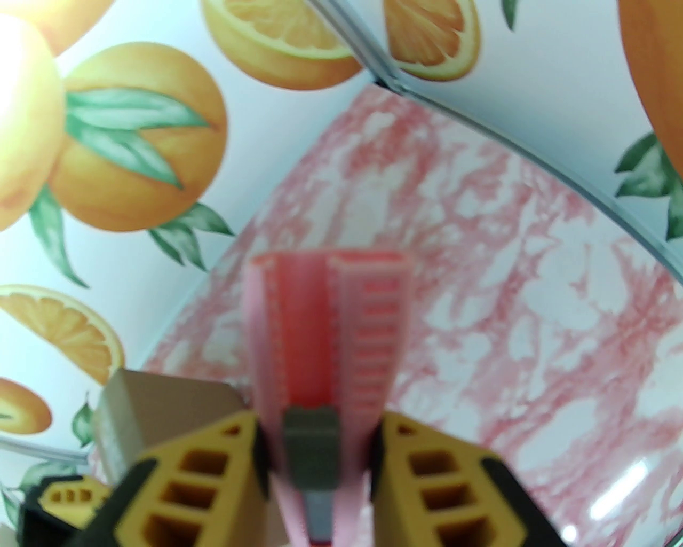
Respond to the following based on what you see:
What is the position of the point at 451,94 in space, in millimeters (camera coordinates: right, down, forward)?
(179, -221, 424)

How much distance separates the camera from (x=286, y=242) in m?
0.47

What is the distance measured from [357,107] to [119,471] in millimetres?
553

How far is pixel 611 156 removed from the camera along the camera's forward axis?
0.23m

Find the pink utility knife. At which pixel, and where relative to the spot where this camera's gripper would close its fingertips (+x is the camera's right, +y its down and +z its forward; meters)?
(325, 331), offset (-0.001, -0.034, -0.020)

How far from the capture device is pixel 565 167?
0.32 meters

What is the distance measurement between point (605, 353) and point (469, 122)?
336 mm

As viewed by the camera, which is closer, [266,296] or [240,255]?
[266,296]

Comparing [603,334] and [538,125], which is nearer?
[603,334]

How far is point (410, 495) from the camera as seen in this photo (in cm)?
5.1

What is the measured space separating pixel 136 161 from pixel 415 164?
0.35 meters

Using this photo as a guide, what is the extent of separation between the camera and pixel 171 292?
0.57m

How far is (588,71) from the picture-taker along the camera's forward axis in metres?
0.18

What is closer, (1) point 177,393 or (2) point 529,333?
(2) point 529,333

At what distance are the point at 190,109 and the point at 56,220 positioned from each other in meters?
0.25

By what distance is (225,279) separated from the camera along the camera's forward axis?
0.52 meters

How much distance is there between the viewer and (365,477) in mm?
85

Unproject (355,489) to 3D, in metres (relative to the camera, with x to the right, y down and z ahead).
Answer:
(0.010, 0.068, 0.087)
